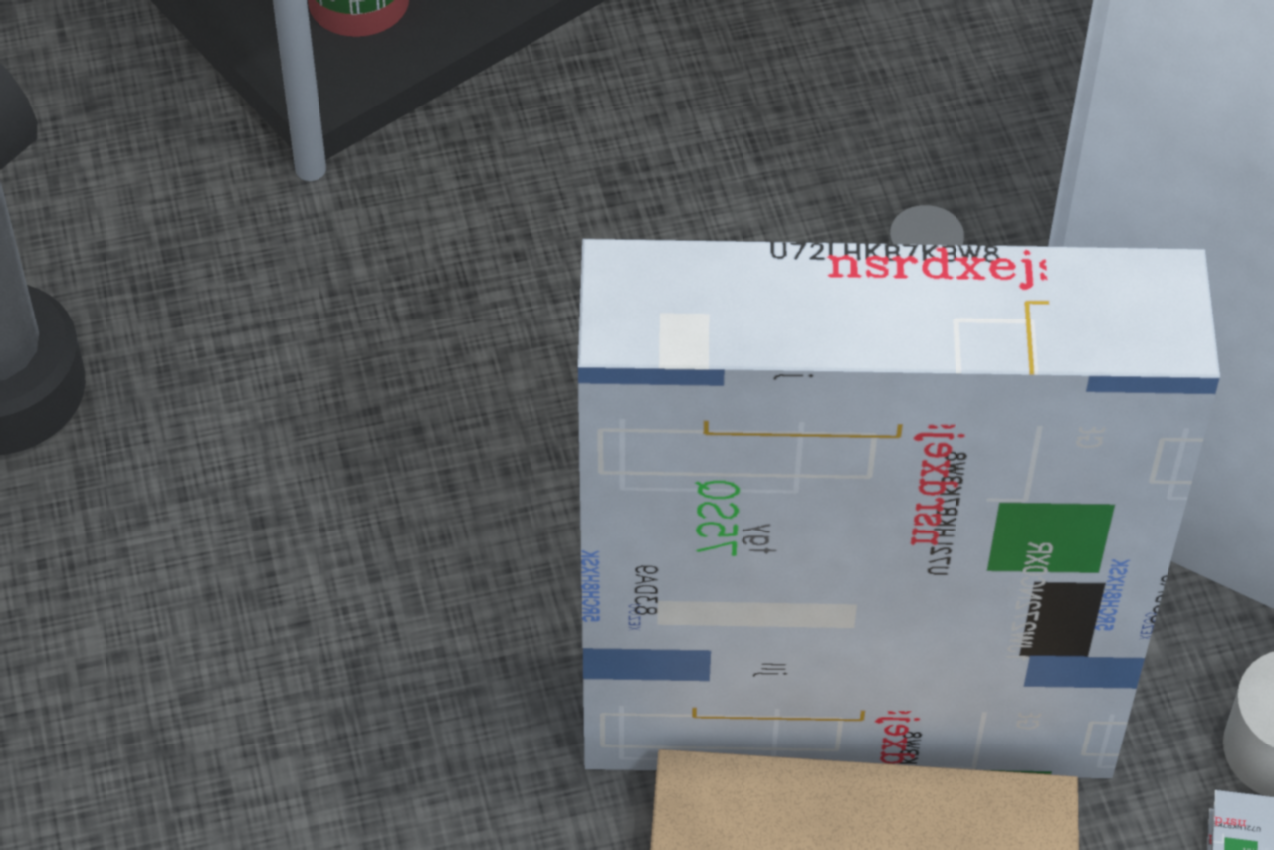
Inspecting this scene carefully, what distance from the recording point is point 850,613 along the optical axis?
3.694ft

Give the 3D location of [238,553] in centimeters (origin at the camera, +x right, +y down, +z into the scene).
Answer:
(-16.8, 5.4, 128.4)

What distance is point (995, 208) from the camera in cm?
139.7

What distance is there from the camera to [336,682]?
1248 millimetres

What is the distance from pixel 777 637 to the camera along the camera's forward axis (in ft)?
3.742

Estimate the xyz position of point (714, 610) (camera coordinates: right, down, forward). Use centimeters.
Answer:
(2.8, 6.8, 112.6)

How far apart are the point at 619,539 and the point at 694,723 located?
0.433 ft

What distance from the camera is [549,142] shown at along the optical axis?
141.8 cm

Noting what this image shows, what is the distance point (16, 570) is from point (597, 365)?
377 millimetres

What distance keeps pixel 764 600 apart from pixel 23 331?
0.361m

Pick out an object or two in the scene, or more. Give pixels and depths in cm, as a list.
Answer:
- box (881, 496): 106.3 cm

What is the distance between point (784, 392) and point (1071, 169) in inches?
7.49

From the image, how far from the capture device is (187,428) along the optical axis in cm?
132.2

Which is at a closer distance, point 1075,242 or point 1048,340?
point 1048,340

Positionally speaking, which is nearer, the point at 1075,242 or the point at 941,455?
the point at 941,455

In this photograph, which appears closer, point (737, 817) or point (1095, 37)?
point (1095, 37)

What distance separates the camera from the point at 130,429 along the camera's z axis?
52.03 inches

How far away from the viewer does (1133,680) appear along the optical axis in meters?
1.161
